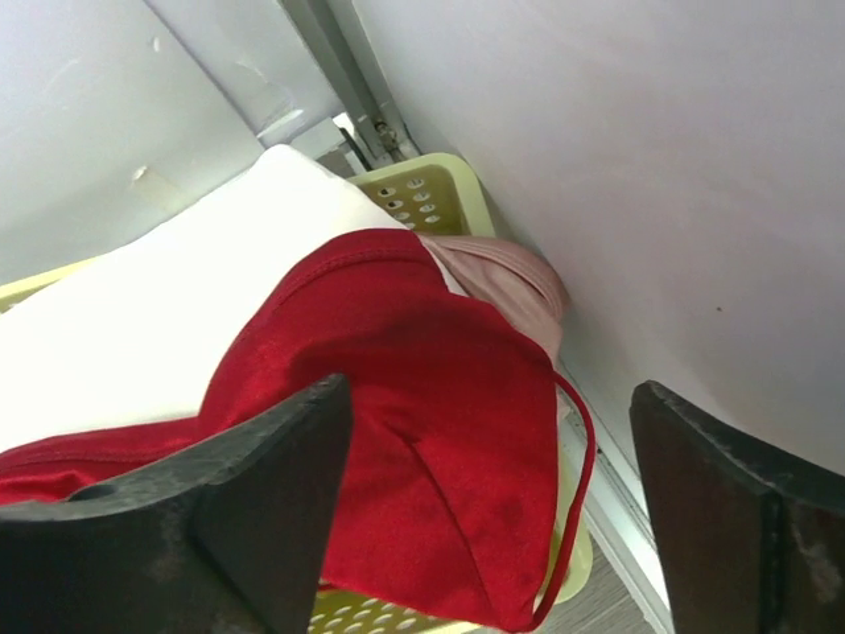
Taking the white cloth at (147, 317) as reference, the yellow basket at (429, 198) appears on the right side in the photo.
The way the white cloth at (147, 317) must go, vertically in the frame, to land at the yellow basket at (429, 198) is up.
